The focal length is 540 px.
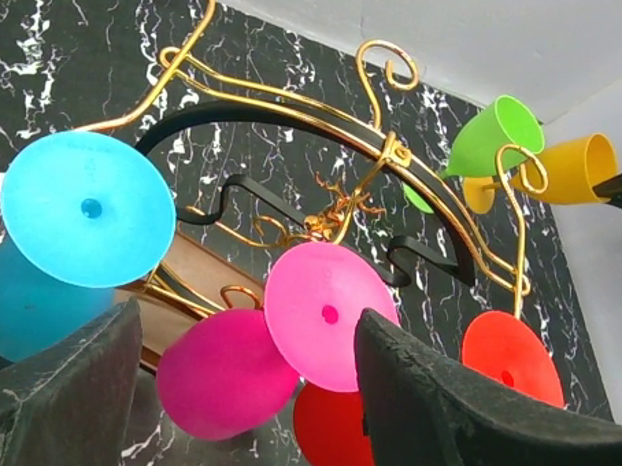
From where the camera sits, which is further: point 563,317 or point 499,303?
point 563,317

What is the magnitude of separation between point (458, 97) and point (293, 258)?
0.78 meters

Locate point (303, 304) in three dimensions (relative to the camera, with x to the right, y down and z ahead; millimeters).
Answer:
(-4, 34, 254)

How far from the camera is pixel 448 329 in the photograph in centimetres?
70.2

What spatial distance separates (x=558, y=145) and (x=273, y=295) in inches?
22.51

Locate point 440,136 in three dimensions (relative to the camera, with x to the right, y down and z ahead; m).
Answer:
(0.202, -0.152, 0.878)

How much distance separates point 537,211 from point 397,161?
72.2cm

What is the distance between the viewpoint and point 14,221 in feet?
0.67

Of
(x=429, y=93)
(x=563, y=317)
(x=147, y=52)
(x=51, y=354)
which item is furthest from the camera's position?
(x=429, y=93)

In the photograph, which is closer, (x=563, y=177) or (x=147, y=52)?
(x=147, y=52)

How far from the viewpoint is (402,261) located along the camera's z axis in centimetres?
37.0

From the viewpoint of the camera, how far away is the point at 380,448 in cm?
11.8

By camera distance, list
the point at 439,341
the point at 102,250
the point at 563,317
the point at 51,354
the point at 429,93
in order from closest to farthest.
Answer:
the point at 51,354, the point at 102,250, the point at 439,341, the point at 563,317, the point at 429,93

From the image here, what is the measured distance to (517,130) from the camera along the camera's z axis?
69.5cm

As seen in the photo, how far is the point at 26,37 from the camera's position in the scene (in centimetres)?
53.5

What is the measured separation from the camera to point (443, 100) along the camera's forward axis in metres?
0.93

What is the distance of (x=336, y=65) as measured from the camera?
808 mm

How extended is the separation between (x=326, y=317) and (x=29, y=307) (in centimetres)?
15.9

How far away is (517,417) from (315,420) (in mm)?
326

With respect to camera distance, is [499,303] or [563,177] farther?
[499,303]

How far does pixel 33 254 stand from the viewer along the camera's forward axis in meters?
0.20

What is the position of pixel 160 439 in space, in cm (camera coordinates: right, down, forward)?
(-12.9, 17.8, 44.6)

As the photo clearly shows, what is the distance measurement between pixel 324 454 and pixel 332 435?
0.070ft
